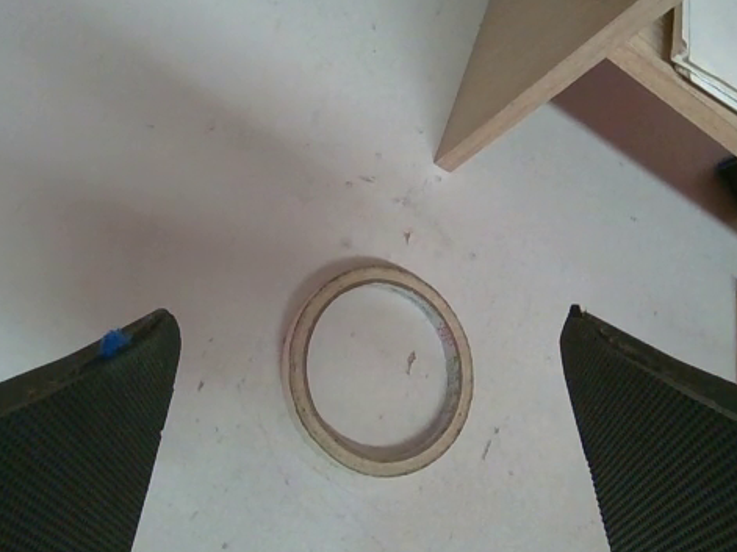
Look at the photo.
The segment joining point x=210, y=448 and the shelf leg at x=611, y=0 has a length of 23.6 cm.
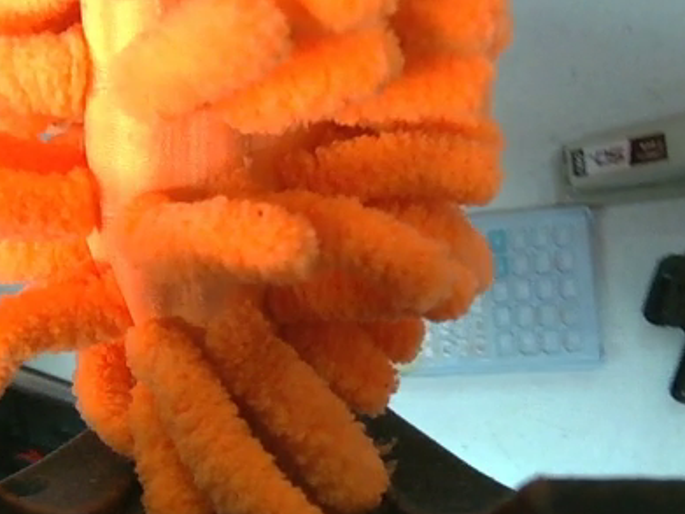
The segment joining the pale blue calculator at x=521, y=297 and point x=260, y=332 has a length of 29.8 cm.
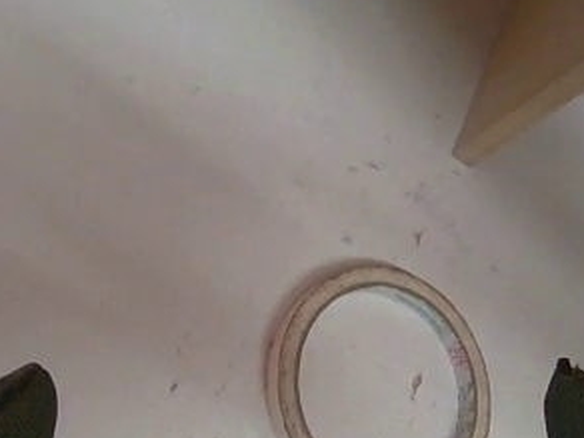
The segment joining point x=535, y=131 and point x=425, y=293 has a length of 12.3 cm.
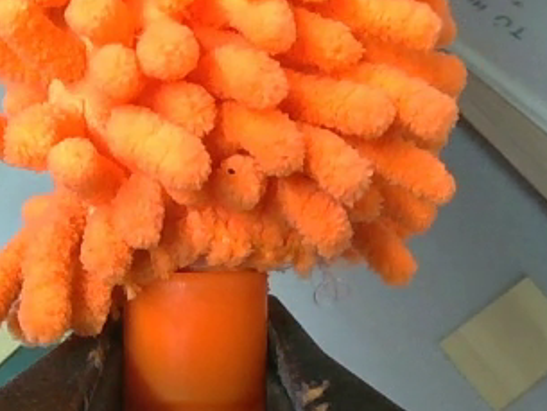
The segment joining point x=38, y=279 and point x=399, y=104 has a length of 5.7 cm.
